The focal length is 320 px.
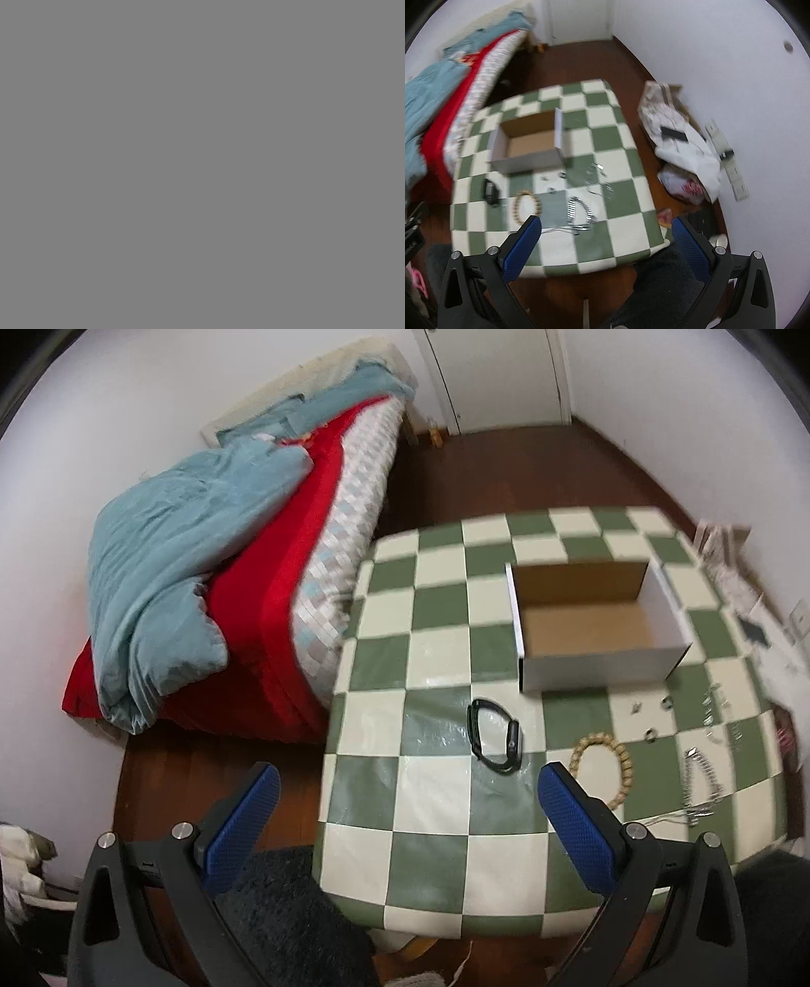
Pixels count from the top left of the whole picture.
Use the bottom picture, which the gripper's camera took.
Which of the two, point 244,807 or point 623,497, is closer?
point 244,807

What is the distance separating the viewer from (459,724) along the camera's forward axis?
0.317m

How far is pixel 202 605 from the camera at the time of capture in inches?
17.96

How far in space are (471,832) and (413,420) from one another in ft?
7.750

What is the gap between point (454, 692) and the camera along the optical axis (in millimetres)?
338

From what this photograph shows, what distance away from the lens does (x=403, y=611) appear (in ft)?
1.395

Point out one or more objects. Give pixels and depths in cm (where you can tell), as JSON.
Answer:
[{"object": "blue quilt", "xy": [174, 571], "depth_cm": 47.8}, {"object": "white door", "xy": [497, 371]}, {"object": "wooden bead bracelet", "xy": [622, 762]}, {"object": "silver chain bracelet", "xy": [703, 786]}, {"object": "black wristband", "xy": [494, 736], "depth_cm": 29.9}, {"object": "bed", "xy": [322, 571], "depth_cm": 51.7}]

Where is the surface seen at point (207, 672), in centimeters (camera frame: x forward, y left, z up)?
(44.4, 32.3, -2.1)

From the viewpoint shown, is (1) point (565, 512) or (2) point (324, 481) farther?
(2) point (324, 481)

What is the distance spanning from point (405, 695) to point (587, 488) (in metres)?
1.422

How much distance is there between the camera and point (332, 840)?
287mm

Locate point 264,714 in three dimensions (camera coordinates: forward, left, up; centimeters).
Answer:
(58.0, 28.0, -10.9)

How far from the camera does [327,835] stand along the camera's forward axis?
29.2 centimetres

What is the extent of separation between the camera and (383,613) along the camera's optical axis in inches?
17.14

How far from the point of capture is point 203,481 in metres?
0.770

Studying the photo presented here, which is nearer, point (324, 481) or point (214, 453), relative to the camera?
point (324, 481)

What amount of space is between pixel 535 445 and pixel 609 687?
1.860 m

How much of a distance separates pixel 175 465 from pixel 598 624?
61.35 inches
